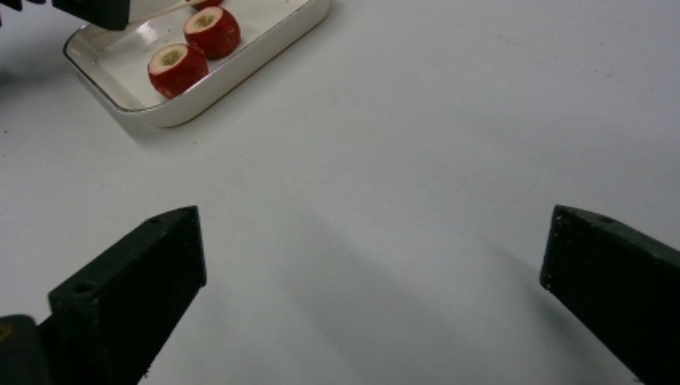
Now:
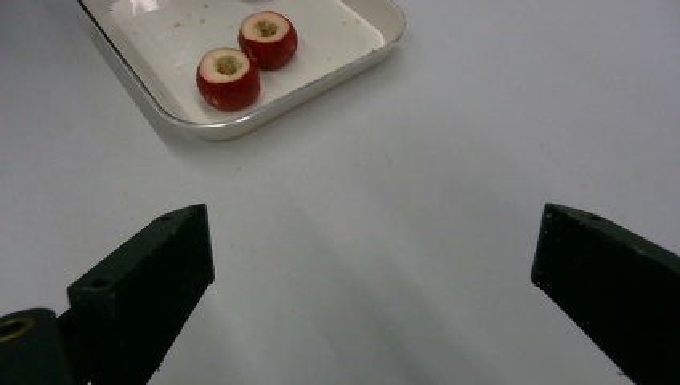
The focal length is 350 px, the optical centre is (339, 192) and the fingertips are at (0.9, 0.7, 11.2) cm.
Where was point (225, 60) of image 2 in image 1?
[170, 55]
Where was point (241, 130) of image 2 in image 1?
[194, 110]
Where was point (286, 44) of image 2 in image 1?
[223, 27]
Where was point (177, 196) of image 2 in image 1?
[146, 179]
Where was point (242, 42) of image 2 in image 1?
[188, 39]
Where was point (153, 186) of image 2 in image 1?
[126, 176]
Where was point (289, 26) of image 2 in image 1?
[223, 12]
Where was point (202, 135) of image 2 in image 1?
[161, 123]
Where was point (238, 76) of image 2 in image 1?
[178, 62]
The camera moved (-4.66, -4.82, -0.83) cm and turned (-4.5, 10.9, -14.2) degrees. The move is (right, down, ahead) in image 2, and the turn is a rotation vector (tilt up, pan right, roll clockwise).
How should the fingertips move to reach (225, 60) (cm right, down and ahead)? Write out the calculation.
Same point in image 1: (170, 55)
Lens distortion: small
Corrected for the turn = (170, 55) rotated by (4.5, -10.9, 14.2) degrees = (121, -48)
Parallax in y = -48 - 60 = -108 px
Pixels from centre = -48 - 192 = -240 px
Depth = (focal length · move down - pixels from centre · move ahead) / parallax = (350 · (-4.82) - (-240) · (-0.83)) / (-108) = (-1687 - 199.2) / (-108) = -1886.2 / (-108) = 17.5 cm
Right of the camera = (x - centre x) · depth / focal length = (225 - 339) · 17.5 / 350 = -5.7 cm
Down from the camera = (y - centre y) · depth / focal length = (60 - 192) · 17.5 / 350 = -6.6 cm
Offset = (right, down, depth) - fingertips = (-5.7, -6.6, 17.5) - (0.9, 0.7, 11.2) = (-6.6, -7.3, 6.3) cm
Would closing now pinch that exact spot? no
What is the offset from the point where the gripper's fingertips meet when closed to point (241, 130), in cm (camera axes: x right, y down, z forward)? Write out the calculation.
Same point in image 1: (194, 110)
Lens distortion: small
Corrected for the turn = (194, 110) rotated by (4.5, -10.9, 14.2) degrees = (136, 24)
Parallax in y = 24 - 130 = -106 px
Pixels from centre = 24 - 192 = -168 px
Depth = (focal length · move down - pixels from centre · move ahead) / parallax = (350 · (-4.82) - (-168) · (-0.83)) / (-106) = (-1687 - 139.44) / (-106) = -1826.44 / (-106) = 17.2 cm
Right of the camera = (x - centre x) · depth / focal length = (241 - 339) · 17.2 / 350 = -4.8 cm
Down from the camera = (y - centre y) · depth / focal length = (130 - 192) · 17.2 / 350 = -3.0 cm
Offset = (right, down, depth) - fingertips = (-4.8, -3.0, 17.2) - (0.9, 0.7, 11.2) = (-5.7, -3.7, 6.0) cm
Would closing now pinch that exact spot? no
